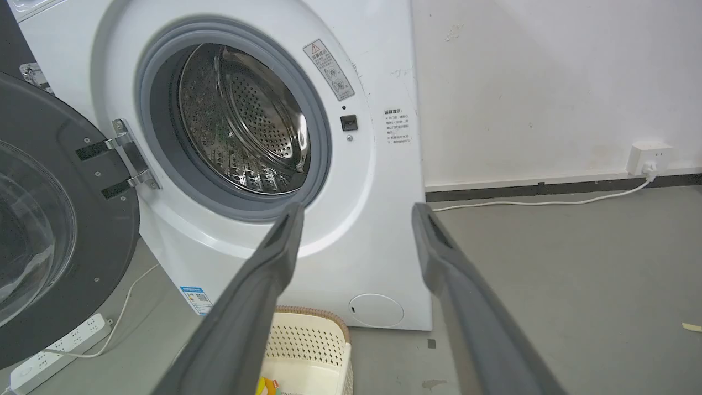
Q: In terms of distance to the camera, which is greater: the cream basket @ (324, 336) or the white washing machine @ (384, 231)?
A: The cream basket
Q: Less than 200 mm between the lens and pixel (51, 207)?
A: No
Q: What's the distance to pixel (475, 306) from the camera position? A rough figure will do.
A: 69 mm
